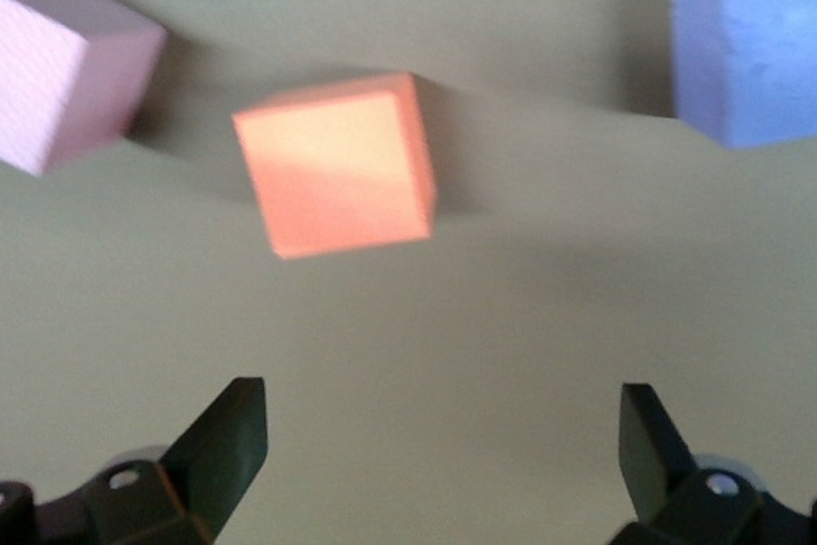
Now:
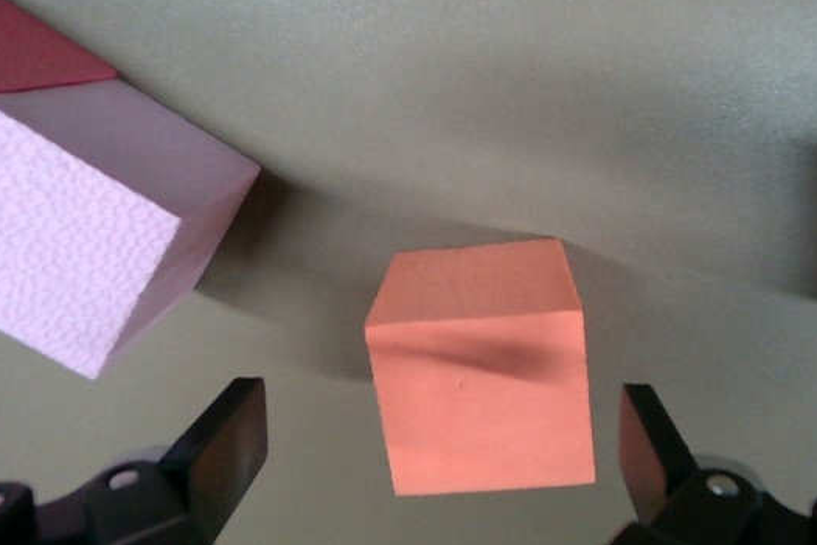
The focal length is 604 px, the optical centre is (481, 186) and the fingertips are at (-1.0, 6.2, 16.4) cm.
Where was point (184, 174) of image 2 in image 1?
[94, 19]
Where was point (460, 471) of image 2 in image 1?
[322, 231]
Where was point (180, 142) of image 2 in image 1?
[93, 2]
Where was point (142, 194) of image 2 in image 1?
[54, 21]
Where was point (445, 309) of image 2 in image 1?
[299, 104]
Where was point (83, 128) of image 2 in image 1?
out of view
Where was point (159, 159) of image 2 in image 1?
[72, 7]
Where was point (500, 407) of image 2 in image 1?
[346, 176]
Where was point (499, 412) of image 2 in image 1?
[345, 180]
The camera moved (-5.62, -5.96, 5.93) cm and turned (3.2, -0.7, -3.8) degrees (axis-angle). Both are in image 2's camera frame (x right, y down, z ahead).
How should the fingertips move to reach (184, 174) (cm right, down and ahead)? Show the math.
In image 1: (94, 19)
Lens distortion: small
Corrected for the turn = (94, 19) rotated by (-3.2, 0.7, 3.8) degrees = (120, 32)
Shift in y = 32 − 174 = -142 px
Pixels from centre = 32 − 186 = -154 px
Depth = (focal length × move down − pixels from centre × move ahead) / shift = (604 × (-5.96) − (-154) × 5.93) / (-142) = (-3599.84 − (-913.22)) / (-142) = -2686.62 / (-142) = 18.9 cm
Right of the camera = (x − centre x) × depth / focal length = (184 − 481) × 18.9 / 604 = -9.3 cm
Down from the camera = (y − centre y) × depth / focal length = (174 − 186) × 18.9 / 604 = -0.4 cm
Offset = (right, down, depth) − fingertips = (-9.3, -0.4, 18.9) − (-1.0, 6.2, 16.4) = (-8.3, -6.6, 2.5) cm
Would the fingertips close on that exact spot? no
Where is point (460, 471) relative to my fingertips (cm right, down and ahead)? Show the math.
In image 1: (322, 231)
Lens distortion: small
Corrected for the turn = (322, 231) rotated by (-3.2, 0.7, 3.8) degrees = (325, 254)
Shift in y = 254 − 471 = -217 px
Pixels from centre = 254 − 186 = 68 px
Depth = (focal length × move down − pixels from centre × move ahead) / shift = (604 × (-5.96) − 68 × 5.93) / (-217) = (-3599.84 − 403.24) / (-217) = -4003.08 / (-217) = 18.4 cm
Right of the camera = (x − centre x) × depth / focal length = (460 − 481) × 18.4 / 604 = -0.6 cm
Down from the camera = (y − centre y) × depth / focal length = (471 − 186) × 18.4 / 604 = 8.7 cm
Offset = (right, down, depth) − fingertips = (-0.6, 8.7, 18.4) − (-1.0, 6.2, 16.4) = (0.4, 2.5, 2.0) cm
Would the fingertips close on that exact spot? no
